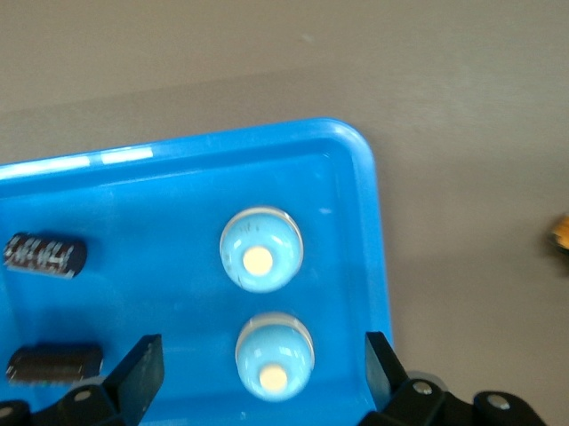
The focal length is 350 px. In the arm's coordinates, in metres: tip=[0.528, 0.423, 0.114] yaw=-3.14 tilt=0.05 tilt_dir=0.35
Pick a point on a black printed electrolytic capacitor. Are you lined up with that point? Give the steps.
Black printed electrolytic capacitor: pixel (44, 256)
Going straight down, the gripper lands at: (275, 282)
Offset right in the image ≈ -0.173 m
Offset up in the image ≈ 0.018 m
Image right, in the arm's axes = (cos(yaw), sin(yaw)) = (cos(-3.14), sin(-3.14)) = (-1.000, -0.002)
Image up, in the arm's axes = (-sin(yaw), cos(yaw)) = (0.002, -1.000)
Move = offset right · image right + offset up · image up = -0.173 · (-1.000, -0.002) + 0.018 · (0.002, -1.000) = (0.173, -0.018) m
Target = tip + move = (0.528, 0.423) + (0.173, -0.018) = (0.701, 0.405) m
Length of the move = √(0.173² + (-0.018)²) = 0.174 m
Lined up (within 0.02 m)? 0.174 ≥ 0.02, so no
